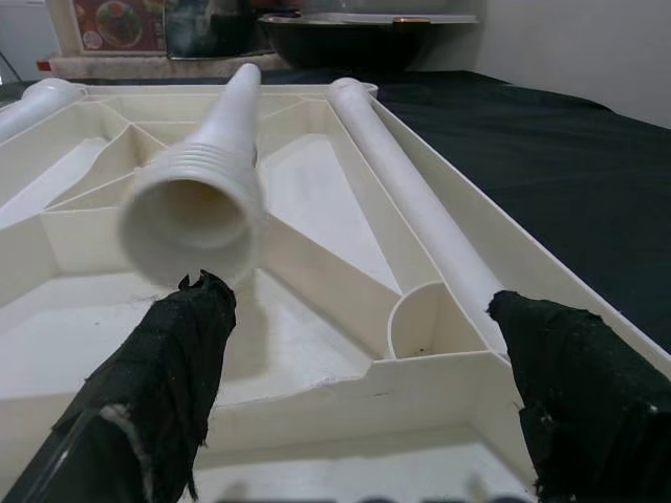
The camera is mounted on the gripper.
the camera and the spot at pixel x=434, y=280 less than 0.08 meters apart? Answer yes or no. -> no
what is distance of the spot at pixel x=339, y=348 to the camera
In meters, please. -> Close to 0.180 meters.
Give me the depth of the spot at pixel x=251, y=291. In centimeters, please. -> 20.8 centimeters or so.
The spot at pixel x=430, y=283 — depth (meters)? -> Estimated at 0.165 meters.
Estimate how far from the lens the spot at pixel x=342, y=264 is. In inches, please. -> Around 7.4 inches.
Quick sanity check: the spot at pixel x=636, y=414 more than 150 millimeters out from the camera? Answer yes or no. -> no
